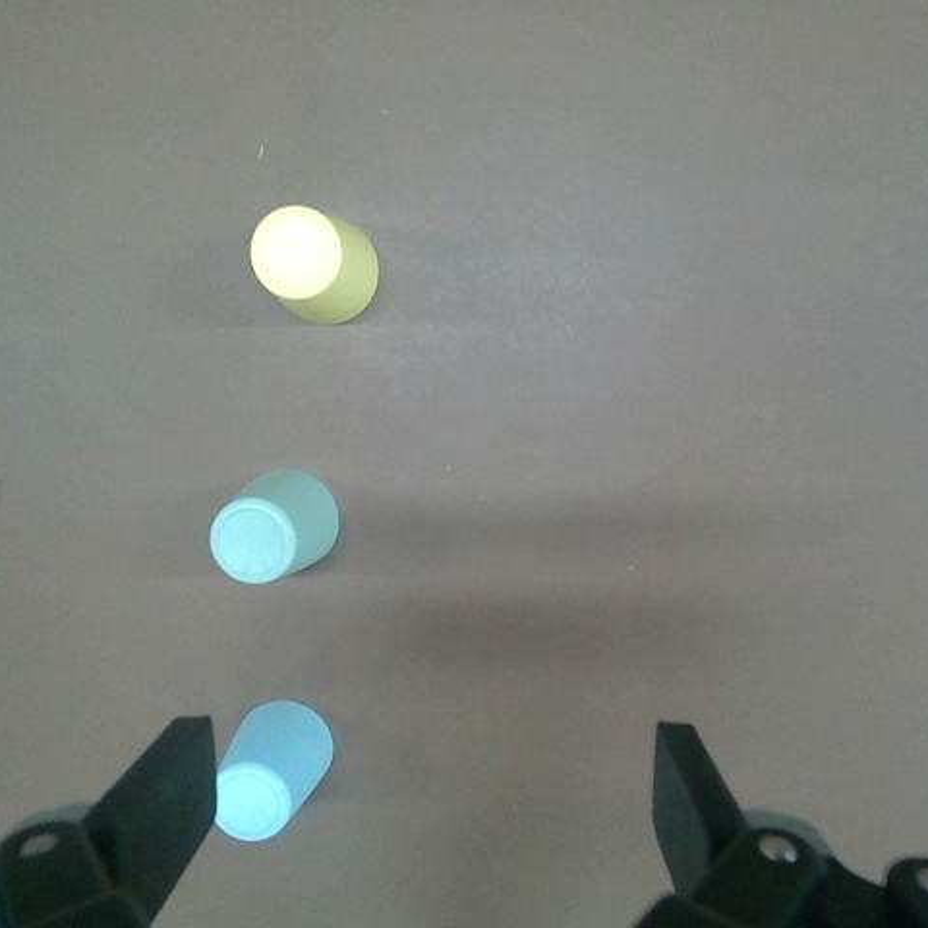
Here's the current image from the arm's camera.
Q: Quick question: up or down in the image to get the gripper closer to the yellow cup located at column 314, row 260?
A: Up.
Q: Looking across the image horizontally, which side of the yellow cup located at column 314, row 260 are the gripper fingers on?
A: Right.
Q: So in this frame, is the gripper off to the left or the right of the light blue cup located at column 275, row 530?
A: Right.
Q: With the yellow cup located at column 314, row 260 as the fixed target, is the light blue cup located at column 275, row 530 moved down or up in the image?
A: Up.
